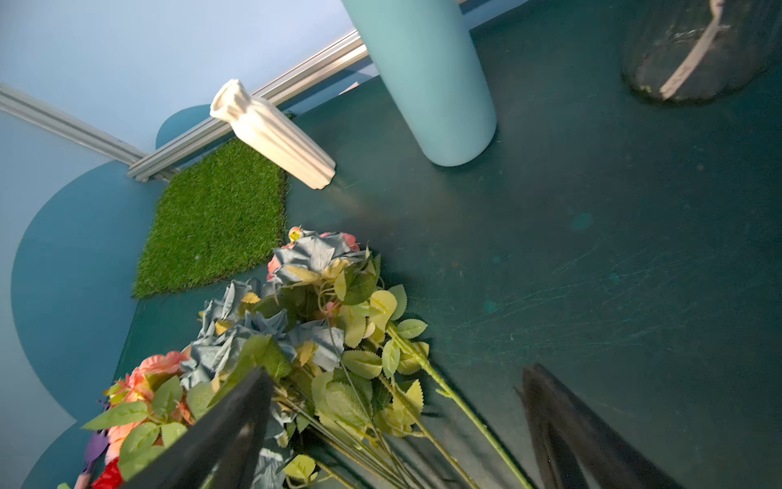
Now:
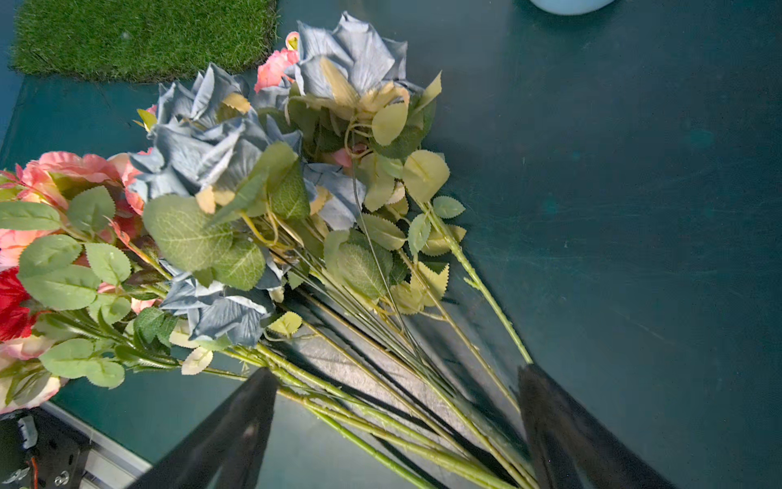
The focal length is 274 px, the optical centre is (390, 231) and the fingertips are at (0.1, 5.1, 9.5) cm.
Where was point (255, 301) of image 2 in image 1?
[272, 450]
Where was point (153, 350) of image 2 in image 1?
out of view
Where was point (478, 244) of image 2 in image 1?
[443, 354]
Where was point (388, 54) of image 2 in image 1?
[328, 246]
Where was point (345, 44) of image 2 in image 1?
[302, 249]
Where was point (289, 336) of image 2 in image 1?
[307, 481]
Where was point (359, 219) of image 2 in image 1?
[342, 358]
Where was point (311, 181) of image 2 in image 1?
[300, 339]
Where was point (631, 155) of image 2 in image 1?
[537, 247]
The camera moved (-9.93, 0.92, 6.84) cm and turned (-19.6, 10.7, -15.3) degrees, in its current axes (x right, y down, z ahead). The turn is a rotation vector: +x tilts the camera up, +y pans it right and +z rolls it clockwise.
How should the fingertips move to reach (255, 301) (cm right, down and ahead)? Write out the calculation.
Same point in image 1: (272, 450)
Lens distortion: small
Corrected for the turn = (272, 450) rotated by (19.6, -10.7, 15.3) degrees = (192, 301)
Parallax in x = 192 - 255 = -63 px
Pixels from centre = 192 - 390 = -198 px
Depth = (focal length × move right - pixels from centre × move ahead) / parallax = (274 × (-9.93) - (-198) × 6.84) / (-63) = (-2720.82 - (-1354.32)) / (-63) = -1366.5 / (-63) = 21.7 cm
Right of the camera ≈ -10.8 cm
Down from the camera ≈ 5.2 cm
Offset = (right, down, depth) - fingertips = (-10.8, 5.2, 21.7) - (0.1, 5.1, 9.5) = (-10.9, 0.1, 12.2) cm
Between the fingers? no
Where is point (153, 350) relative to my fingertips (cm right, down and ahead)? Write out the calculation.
Same point in image 1: out of view, so can't triangulate
Depth by eye ≈ 23.8 cm
Right of the camera ≈ -20.7 cm
Down from the camera ≈ 9.7 cm
Offset = (right, down, depth) - fingertips = (-20.7, 9.7, 23.8) - (0.1, 5.1, 9.5) = (-20.8, 4.6, 14.3) cm
Between the fingers? no
